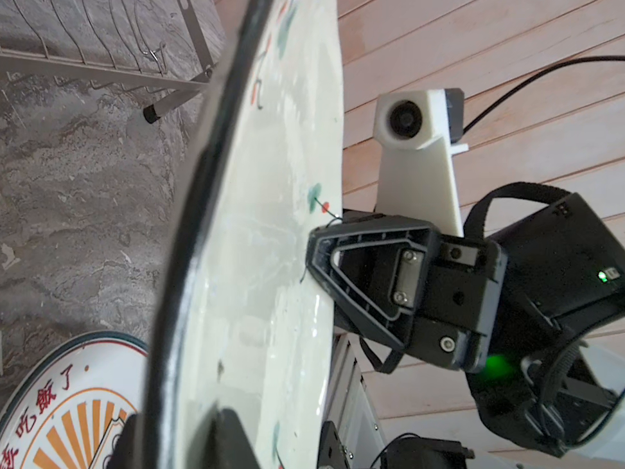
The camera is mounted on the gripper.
closest between the spot at pixel (37, 215) and the spot at pixel (90, 13) ... the spot at pixel (37, 215)
the spot at pixel (227, 78) camera distance ... 76 millimeters
closer to viewer the spot at pixel (18, 263) vs the spot at pixel (90, 85) ... the spot at pixel (18, 263)
viewer distance to the spot at pixel (439, 342) ... 253 millimeters
the spot at pixel (189, 452) range from camera ... 72 millimeters
the spot at pixel (90, 85) to the spot at pixel (439, 342) straight line ... 291 millimeters
distance between the spot at pixel (37, 215) and the spot at pixel (189, 452) ... 222 millimeters
d(the spot at pixel (90, 13), the spot at pixel (18, 263)) ... 232 millimeters
